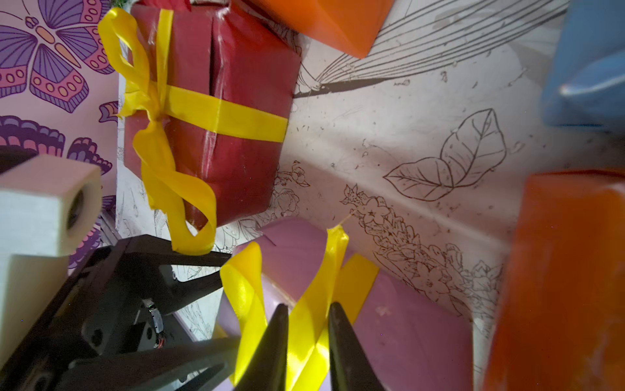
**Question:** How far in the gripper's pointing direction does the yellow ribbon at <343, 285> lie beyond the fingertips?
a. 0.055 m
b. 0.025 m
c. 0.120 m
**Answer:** b. 0.025 m

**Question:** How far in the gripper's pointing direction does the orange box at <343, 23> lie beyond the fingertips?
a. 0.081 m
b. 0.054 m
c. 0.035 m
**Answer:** a. 0.081 m

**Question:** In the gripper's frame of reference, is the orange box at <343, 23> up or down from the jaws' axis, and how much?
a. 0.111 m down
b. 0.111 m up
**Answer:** b. 0.111 m up

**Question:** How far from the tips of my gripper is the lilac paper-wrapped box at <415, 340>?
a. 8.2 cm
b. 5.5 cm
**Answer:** b. 5.5 cm

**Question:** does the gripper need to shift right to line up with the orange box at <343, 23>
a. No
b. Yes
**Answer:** b. Yes

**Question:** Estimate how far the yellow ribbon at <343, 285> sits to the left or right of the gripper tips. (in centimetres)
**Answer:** 2.0 cm right

